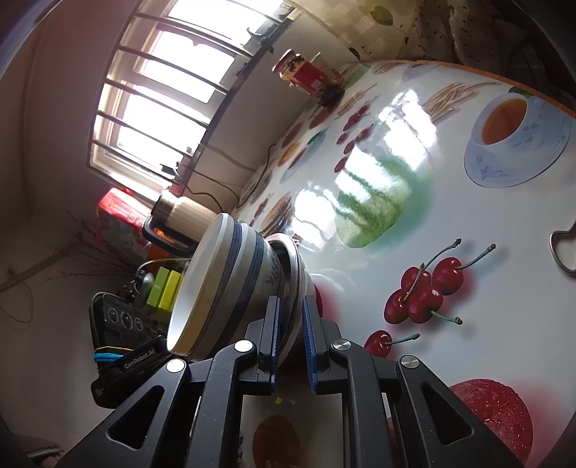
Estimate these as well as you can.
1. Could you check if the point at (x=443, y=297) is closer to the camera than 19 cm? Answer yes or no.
Yes.
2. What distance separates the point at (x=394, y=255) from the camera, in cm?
About 12.2 cm.
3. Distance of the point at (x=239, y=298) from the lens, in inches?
About 4.5 in.
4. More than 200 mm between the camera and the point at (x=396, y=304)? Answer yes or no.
No.
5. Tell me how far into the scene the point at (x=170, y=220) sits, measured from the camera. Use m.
About 0.573 m.
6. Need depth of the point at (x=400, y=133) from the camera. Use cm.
About 15.8 cm.
